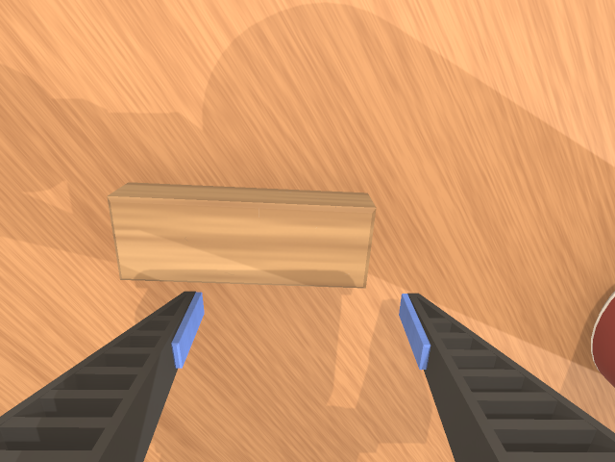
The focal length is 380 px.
**Looking at the image, how far left or right of the fingertips is the block? Reply in plain English.**
Lining my fingers up with the block takes a sideways move of 0.017 m left.

**The surface at (222, 46) is on the left or the right of the end effector? Reply in plain English.**
To bring the tool in line with the surface at (222, 46), nudge it left.

**In which direction and by how much should the end effector translate sideways to align with the surface at (149, 171)? Reply in plain English.**
I need to move sideways to line up with the surface at (149, 171), and the move is 0.048 m left.

